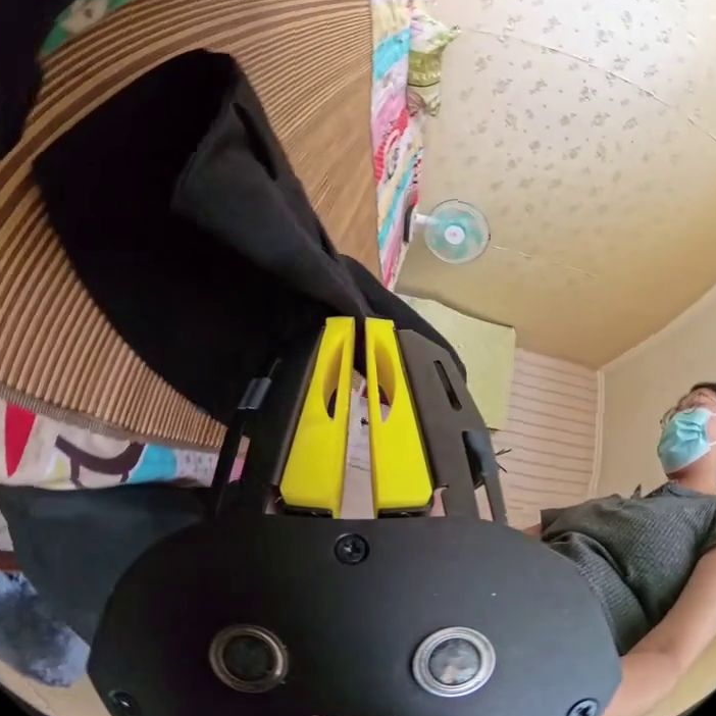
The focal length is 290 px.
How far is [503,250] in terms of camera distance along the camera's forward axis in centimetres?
171.3

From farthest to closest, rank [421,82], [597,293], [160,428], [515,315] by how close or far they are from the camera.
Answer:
[515,315]
[597,293]
[421,82]
[160,428]

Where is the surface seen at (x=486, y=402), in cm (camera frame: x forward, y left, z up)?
(229.0, -108.1, -39.4)

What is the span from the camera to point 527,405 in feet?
8.098

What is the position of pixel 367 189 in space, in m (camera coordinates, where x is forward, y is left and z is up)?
(0.724, -0.026, 0.477)

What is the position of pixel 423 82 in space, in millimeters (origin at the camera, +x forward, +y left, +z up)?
(731, -243, 1016)

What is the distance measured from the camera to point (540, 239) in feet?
4.918

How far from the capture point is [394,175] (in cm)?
94.9

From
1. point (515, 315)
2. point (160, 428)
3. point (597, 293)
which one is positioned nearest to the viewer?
point (160, 428)

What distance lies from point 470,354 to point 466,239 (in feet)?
4.136

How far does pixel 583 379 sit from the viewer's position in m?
2.511

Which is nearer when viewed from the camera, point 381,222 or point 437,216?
point 381,222

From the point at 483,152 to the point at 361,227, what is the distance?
39.21 inches

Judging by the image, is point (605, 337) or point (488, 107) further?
point (605, 337)

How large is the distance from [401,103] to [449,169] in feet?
2.119

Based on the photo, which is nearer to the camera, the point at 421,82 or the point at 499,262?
the point at 421,82

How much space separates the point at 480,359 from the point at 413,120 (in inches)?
77.91

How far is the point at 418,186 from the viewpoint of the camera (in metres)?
1.475

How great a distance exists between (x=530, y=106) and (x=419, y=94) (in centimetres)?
56.0

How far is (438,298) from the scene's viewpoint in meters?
2.497

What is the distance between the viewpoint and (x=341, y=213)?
60.2cm

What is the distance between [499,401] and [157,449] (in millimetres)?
2516

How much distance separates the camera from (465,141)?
111.4 centimetres
